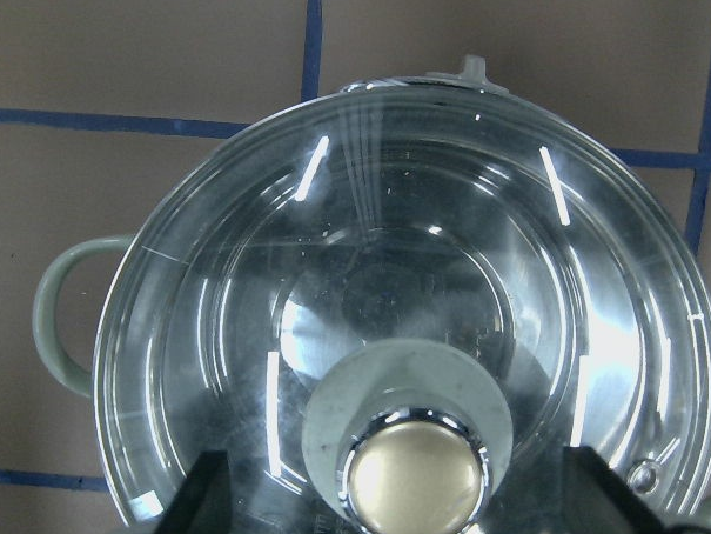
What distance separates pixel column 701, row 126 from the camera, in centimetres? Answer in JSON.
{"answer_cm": 32.8}
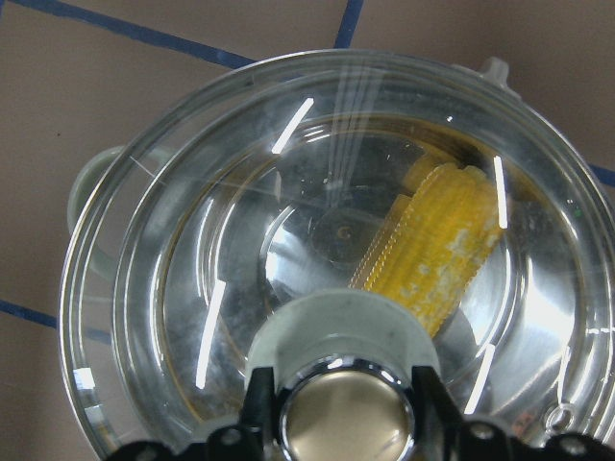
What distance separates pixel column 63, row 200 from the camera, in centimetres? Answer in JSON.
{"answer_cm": 34.5}
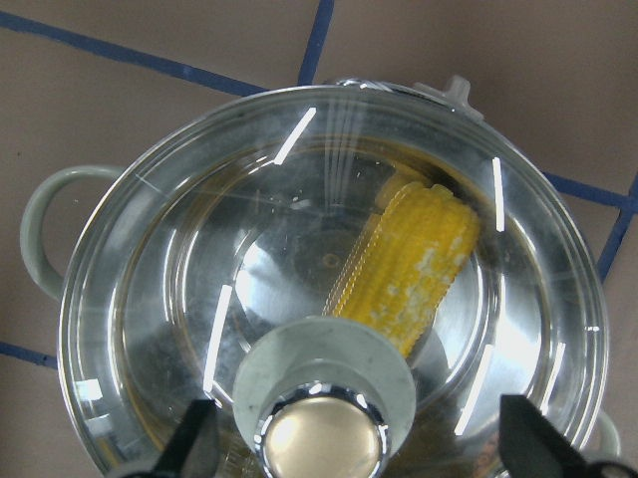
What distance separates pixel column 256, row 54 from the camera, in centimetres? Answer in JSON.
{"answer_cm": 31.0}
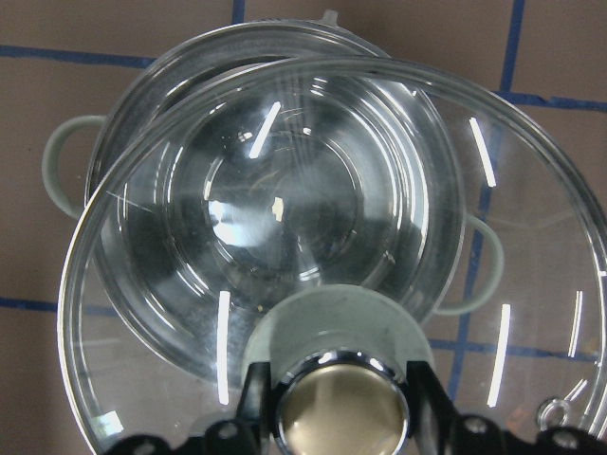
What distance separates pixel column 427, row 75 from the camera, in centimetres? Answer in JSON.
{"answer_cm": 18.3}
